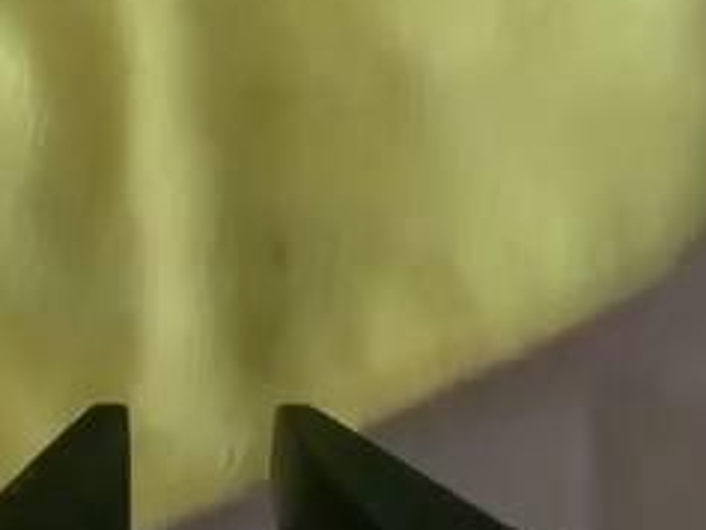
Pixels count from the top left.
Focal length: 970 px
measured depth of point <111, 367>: 14.1 cm
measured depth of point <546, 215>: 15.7 cm
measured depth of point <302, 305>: 14.8 cm
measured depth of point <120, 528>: 8.0 cm
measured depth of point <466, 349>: 15.2 cm
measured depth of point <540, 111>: 16.1 cm
